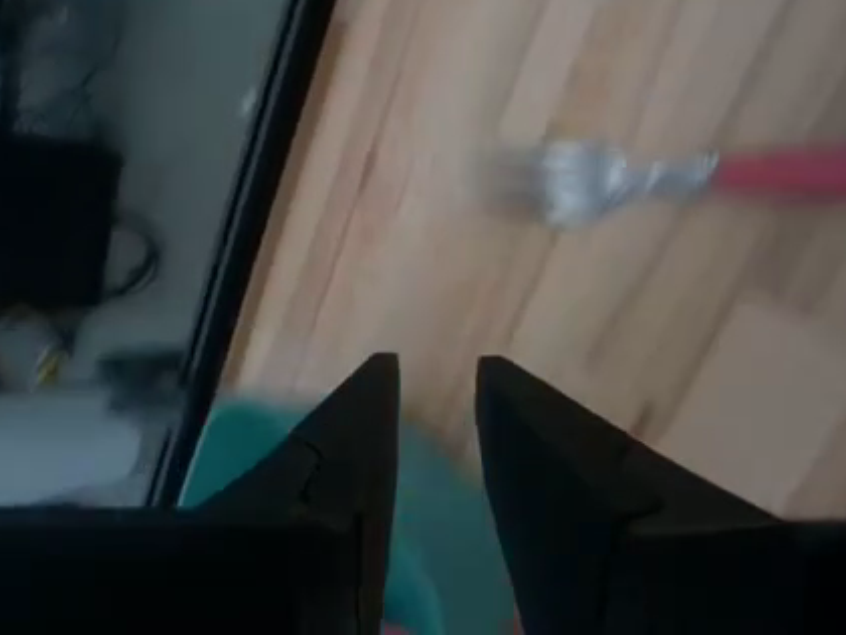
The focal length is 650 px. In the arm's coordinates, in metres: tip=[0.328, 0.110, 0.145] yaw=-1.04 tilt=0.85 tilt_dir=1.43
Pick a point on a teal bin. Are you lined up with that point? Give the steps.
Teal bin: at (450, 597)
Spot straight below the gripper: (721, 379)
Offset right in the image ≈ -0.073 m
Offset up in the image ≈ -0.072 m
Image right, in the arm's axes = (cos(yaw), sin(yaw)) = (cos(-1.04), sin(-1.04)) = (0.506, -0.862)
Image up, in the arm's axes = (-sin(yaw), cos(yaw)) = (0.862, 0.506)
Move = offset right × image right + offset up × image up = -0.073 × (0.506, -0.862) + (-0.072) × (0.862, 0.506) = (-0.099, 0.026) m
Target = tip + move = (0.328, 0.110) + (-0.099, 0.026) = (0.229, 0.136) m
Distance to move = √((-0.099)² + 0.026²) = 0.102 m
Lined up (within 0.02 m)? 0.102 ≥ 0.02, so no
